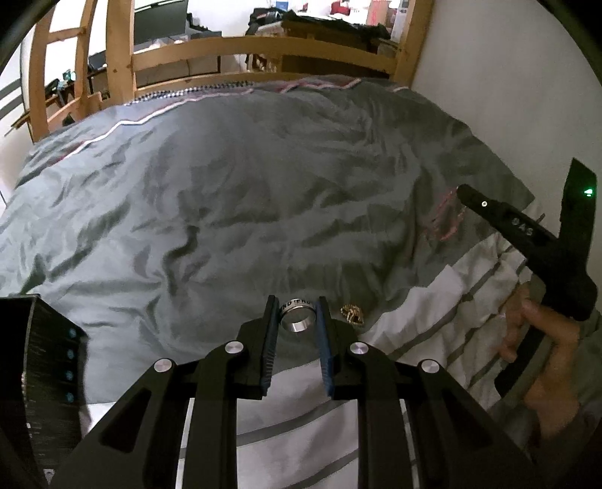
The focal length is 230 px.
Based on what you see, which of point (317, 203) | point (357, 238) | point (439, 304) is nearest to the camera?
point (439, 304)

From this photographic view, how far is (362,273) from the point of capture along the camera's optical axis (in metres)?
0.228

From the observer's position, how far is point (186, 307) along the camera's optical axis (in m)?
0.176

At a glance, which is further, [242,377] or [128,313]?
[128,313]

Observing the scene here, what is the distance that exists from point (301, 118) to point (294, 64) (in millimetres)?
552

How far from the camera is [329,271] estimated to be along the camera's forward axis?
0.225m

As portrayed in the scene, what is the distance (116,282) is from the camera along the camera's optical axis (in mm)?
167

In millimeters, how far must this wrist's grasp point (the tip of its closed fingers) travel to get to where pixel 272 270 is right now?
95

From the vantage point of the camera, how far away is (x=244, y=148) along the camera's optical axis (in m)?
0.314

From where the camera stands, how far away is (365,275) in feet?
0.748

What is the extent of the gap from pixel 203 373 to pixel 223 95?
512mm

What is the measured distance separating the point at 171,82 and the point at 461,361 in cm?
95.8

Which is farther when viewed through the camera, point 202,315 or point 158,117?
point 158,117

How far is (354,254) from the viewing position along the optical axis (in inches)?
9.41

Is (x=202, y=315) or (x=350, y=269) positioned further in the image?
(x=350, y=269)

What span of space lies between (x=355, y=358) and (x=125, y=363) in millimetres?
181

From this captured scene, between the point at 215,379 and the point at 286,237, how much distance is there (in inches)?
7.82

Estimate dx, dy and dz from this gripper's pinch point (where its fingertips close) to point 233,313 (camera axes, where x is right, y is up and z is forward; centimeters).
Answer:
(-5.6, -1.9, 5.6)

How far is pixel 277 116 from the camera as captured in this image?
0.369 metres

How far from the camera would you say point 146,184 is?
0.227 metres

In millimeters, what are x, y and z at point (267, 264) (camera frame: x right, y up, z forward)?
(-30, -13, 224)

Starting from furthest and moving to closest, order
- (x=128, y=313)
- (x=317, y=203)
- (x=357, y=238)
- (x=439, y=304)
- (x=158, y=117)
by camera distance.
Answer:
(x=158, y=117) > (x=317, y=203) > (x=357, y=238) > (x=439, y=304) > (x=128, y=313)

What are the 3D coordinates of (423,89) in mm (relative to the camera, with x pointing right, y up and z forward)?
(528, 679, 700)

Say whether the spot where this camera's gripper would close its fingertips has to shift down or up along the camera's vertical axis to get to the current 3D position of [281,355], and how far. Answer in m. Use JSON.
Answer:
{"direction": "down", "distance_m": 0.050}

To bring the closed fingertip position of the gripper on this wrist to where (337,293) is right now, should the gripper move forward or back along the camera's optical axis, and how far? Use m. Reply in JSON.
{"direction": "forward", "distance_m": 0.084}

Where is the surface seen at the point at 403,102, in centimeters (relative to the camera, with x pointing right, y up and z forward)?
(27.2, 38.6, 47.0)

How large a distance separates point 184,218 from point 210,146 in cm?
14.2
